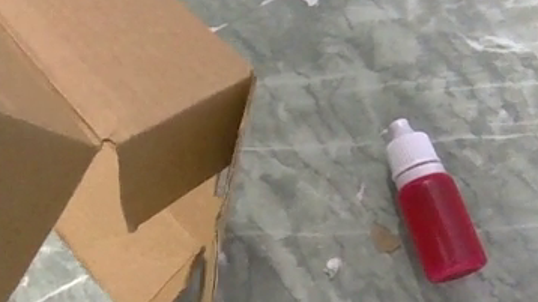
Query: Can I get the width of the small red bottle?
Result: About 2.0 cm.
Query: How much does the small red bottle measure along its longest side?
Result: About 6.0 cm.
